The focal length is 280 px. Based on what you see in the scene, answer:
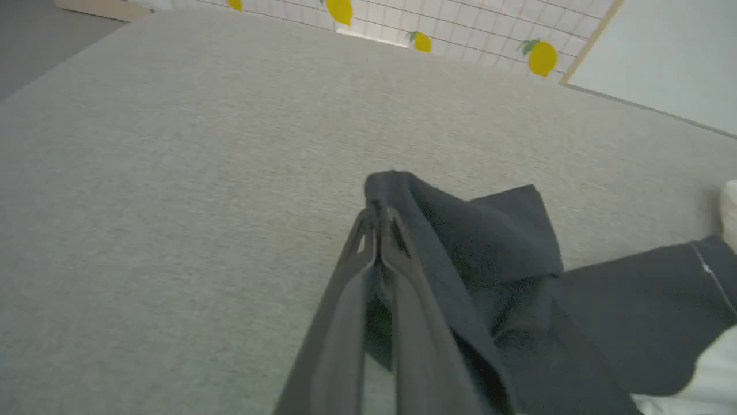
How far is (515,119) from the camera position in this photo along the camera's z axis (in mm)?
293

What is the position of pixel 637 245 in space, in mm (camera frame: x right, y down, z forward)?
(216, 38, 219)

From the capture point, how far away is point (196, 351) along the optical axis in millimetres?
146

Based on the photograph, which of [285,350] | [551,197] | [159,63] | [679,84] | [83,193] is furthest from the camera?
[679,84]

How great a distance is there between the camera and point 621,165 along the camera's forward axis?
27.4 cm

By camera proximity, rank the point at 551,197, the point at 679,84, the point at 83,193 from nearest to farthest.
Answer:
1. the point at 83,193
2. the point at 551,197
3. the point at 679,84

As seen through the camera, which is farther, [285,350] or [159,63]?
[159,63]

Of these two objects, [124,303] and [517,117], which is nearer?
[124,303]

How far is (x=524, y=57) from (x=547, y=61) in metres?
0.061

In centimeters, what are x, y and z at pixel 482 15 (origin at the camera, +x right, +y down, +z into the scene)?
(29.5, -46.3, 71.2)

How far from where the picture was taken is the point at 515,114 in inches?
11.75

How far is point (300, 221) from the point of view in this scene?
195 millimetres

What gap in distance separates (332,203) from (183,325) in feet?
0.370

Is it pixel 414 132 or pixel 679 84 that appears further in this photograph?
pixel 679 84

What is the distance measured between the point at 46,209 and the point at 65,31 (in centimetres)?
121.7

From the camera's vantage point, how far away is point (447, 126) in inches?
10.68

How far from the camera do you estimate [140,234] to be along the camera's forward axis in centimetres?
17.9

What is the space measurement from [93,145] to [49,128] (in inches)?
2.02

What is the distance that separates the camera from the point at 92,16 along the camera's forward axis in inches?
37.95

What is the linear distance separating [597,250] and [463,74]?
0.232 metres

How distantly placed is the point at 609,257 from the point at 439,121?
0.175 m

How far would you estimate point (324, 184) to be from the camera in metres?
0.214

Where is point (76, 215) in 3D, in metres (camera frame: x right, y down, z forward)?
(-0.192, 0.011, 0.182)
